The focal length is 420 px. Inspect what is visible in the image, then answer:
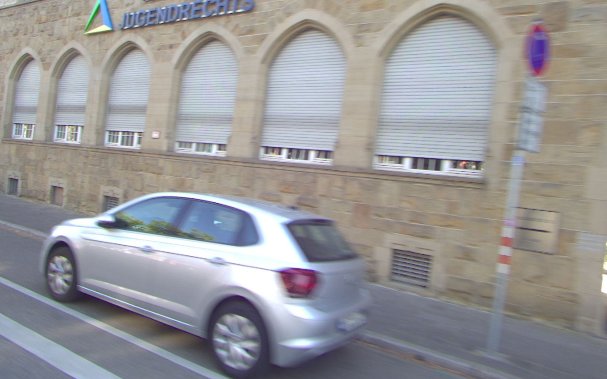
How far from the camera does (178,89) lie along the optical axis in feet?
34.5

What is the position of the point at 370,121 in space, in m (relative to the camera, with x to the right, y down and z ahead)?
(1.22, -1.20, 7.88)

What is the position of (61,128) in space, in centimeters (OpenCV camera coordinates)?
(-784, -191, 1334)

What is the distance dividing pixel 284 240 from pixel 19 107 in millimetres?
15068

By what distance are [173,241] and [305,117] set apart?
17.7ft

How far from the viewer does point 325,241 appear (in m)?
4.28

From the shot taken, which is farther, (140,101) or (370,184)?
(140,101)

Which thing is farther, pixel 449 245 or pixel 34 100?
pixel 34 100

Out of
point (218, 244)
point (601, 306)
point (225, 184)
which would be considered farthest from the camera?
point (225, 184)

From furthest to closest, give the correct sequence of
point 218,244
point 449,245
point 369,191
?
point 369,191
point 449,245
point 218,244

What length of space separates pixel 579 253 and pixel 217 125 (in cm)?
744

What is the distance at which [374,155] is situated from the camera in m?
7.95

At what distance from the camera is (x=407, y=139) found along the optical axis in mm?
7792

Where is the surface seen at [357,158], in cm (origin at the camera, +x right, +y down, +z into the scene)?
(100, -56, 795)

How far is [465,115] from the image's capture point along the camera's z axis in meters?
7.36

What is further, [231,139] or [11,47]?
[11,47]

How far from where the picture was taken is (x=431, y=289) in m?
7.20

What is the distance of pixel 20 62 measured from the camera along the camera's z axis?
1419 centimetres

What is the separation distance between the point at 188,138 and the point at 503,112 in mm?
6987

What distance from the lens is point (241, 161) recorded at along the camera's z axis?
9165 millimetres

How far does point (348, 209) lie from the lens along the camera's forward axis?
26.1 feet

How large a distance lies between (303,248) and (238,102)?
6.48 meters

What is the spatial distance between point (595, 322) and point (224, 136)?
300 inches
